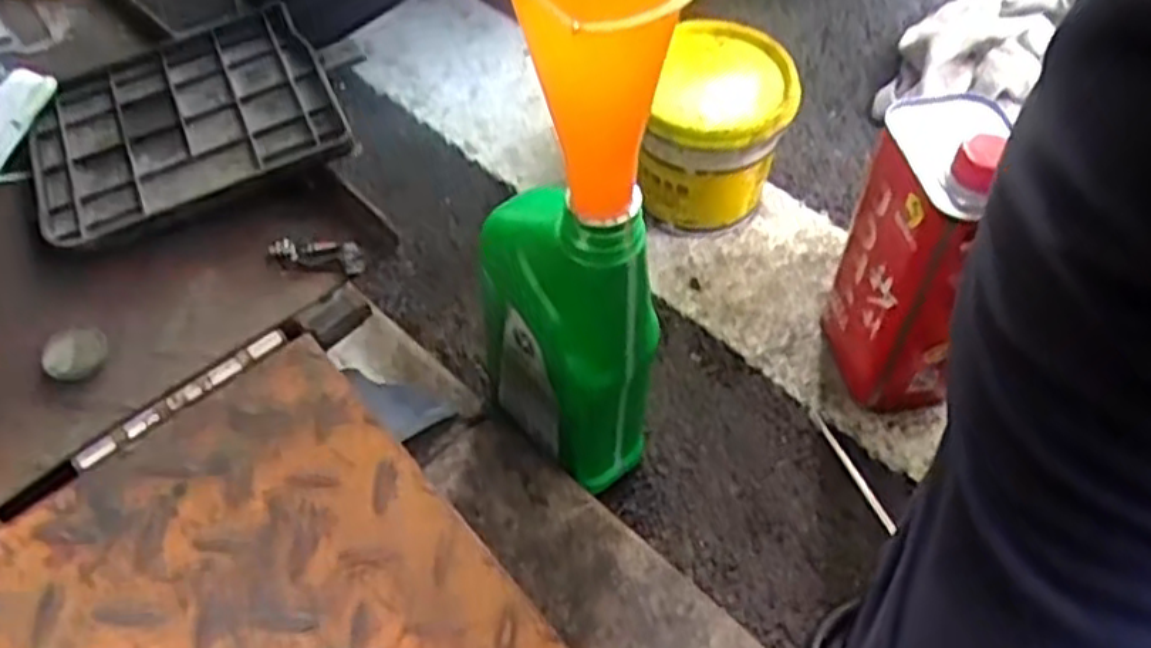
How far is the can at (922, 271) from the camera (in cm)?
59.3
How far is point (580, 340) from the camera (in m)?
0.517
